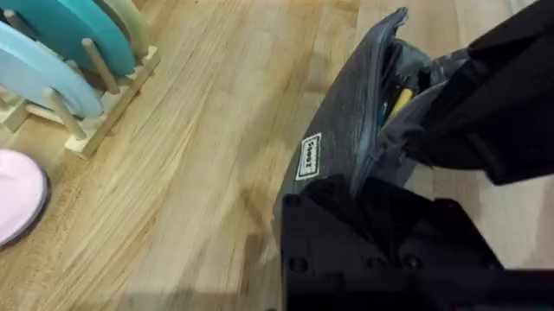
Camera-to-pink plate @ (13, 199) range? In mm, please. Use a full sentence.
Relative to the camera, the pink plate @ (13, 199) sits at a depth of 227 millimetres.
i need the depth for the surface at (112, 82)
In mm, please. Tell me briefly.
The surface at (112, 82) is at a depth of 265 millimetres.
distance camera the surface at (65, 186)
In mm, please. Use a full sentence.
Relative to the camera, the surface at (65, 186) sits at a depth of 247 millimetres.
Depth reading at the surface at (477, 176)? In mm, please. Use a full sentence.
The surface at (477, 176) lies at roughly 305 millimetres from the camera.
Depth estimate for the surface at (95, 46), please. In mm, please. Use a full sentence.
The estimated depth of the surface at (95, 46) from the camera is 232 millimetres.
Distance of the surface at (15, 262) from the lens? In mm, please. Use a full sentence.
The surface at (15, 262) lies at roughly 216 millimetres from the camera.
